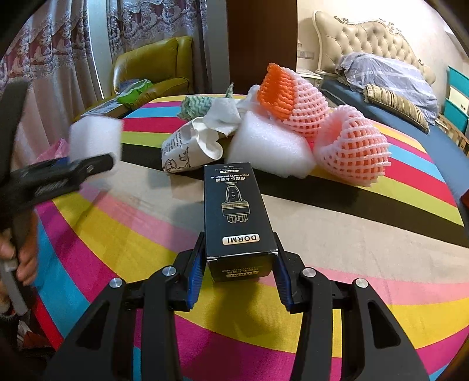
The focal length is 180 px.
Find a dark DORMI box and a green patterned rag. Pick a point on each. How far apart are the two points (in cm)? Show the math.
Dark DORMI box: at (240, 241), depth ≈ 9.3 cm
Green patterned rag: at (194, 106), depth ≈ 19.6 cm
Gap across the image ≈ 14.0 cm
Depth gap = 19.6 - 9.3 = 10.3 cm
Total distance = √(gap across the image² + depth gap²) = √(14.0² + 10.3²) = 17.4 cm
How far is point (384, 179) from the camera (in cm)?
18.6
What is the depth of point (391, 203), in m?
0.158
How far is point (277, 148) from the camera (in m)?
0.161
